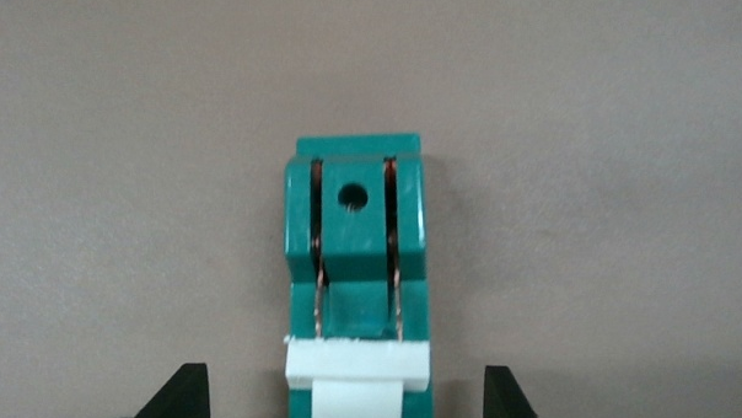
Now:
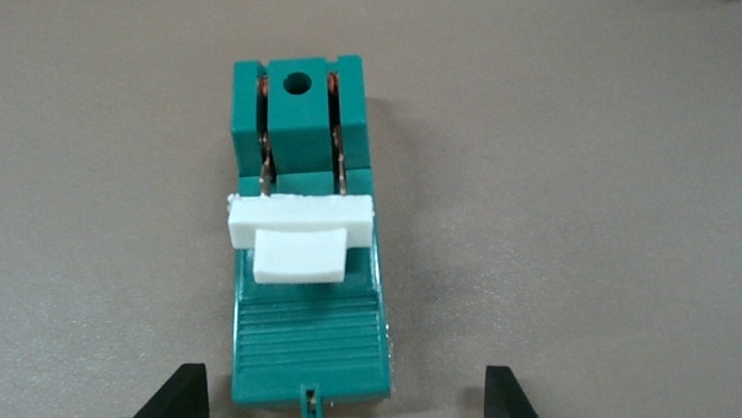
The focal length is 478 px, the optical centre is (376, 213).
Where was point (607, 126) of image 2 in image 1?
[686, 197]
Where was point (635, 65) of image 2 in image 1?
[728, 120]
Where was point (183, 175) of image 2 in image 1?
[231, 240]
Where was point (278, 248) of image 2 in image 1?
[335, 404]
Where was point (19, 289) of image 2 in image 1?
[81, 357]
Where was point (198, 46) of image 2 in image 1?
[240, 84]
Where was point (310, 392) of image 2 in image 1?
out of view
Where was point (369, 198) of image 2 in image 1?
[427, 345]
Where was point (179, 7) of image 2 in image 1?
[219, 34]
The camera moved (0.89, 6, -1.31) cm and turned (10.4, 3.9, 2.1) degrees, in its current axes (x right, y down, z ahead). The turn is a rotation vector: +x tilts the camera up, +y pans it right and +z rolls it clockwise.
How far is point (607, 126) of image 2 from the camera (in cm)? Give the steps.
Same point in image 1: (686, 197)
Lens distortion: small
With the camera's turn undone = (686, 197) rotated by (-10.4, -3.9, -2.1) degrees = (645, 273)
Shift in y = 273 - 126 = 147 px
Pixels from centre = 273 - 213 = 60 px
Depth = (focal length × move down - pixels from centre × move ahead) / shift = (478 × 6 - 60 × (-1.31)) / 147 = (2868 - (-78.6)) / 147 = 2946.6 / 147 = 20.0 cm
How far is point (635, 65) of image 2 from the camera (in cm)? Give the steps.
Same point in image 1: (728, 120)
Lens distortion: small
With the camera's turn undone = (728, 120) rotated by (-10.4, -3.9, -2.1) degrees = (672, 199)
Shift in y = 199 - 65 = 134 px
Pixels from centre = 199 - 213 = -14 px
Depth = (focal length × move down - pixels from centre × move ahead) / shift = (478 × 6 - (-14) × (-1.31)) / 134 = (2868 - 18.34) / 134 = 2849.66 / 134 = 21.3 cm
